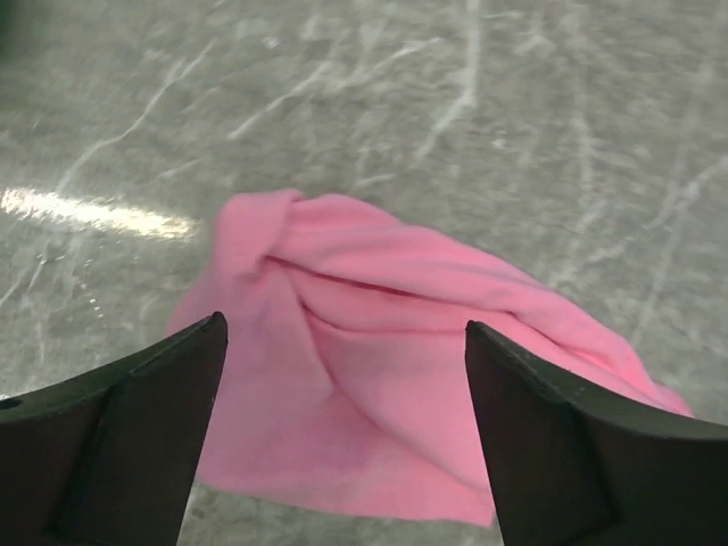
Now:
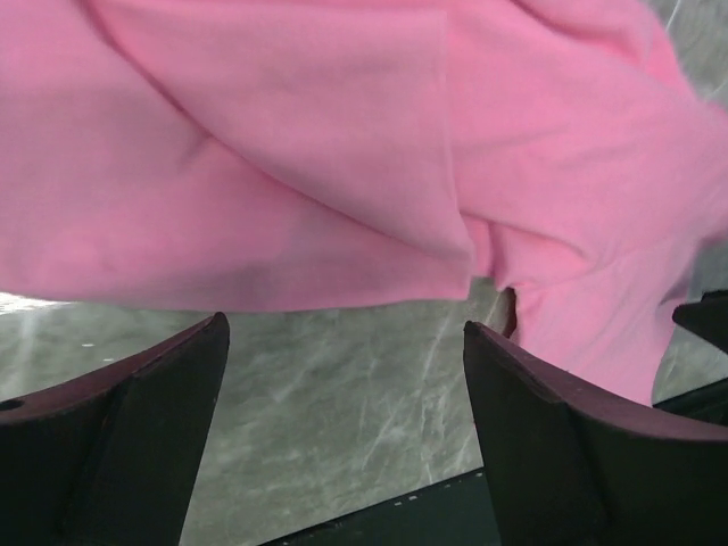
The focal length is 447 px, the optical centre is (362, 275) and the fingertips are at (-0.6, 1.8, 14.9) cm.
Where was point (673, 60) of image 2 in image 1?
[639, 365]
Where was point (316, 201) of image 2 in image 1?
[396, 440]
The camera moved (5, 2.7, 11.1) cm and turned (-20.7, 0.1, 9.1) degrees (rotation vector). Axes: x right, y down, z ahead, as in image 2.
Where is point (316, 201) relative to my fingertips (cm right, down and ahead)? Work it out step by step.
Match in image 1: (396, 440)
Lens distortion: small
With the camera's turn undone = (396, 440) rotated by (20.7, -0.1, -9.1) degrees = (405, 265)
Parallax in x = 405 − 316 = 89 px
Pixels from centre = 405 − 362 = 43 px
Depth = (focal length × move right − pixels from centre × move ahead) / parallax = (447 × 5 − 43 × 11.1) / 89 = (2235 − 477.3) / 89 = 1757.7 / 89 = 19.7 cm
Right of the camera = (x − centre x) × depth / focal length = (316 − 362) × 19.7 / 447 = -2.0 cm
Down from the camera = (y − centre y) × depth / focal length = (201 − 275) × 19.7 / 447 = -3.3 cm
From the fingertips = (right, down, depth) − fingertips = (-2.0, -3.3, 19.7) − (-0.6, 1.8, 14.9) = (-1.4, -5.1, 4.8) cm
Between the fingers? no
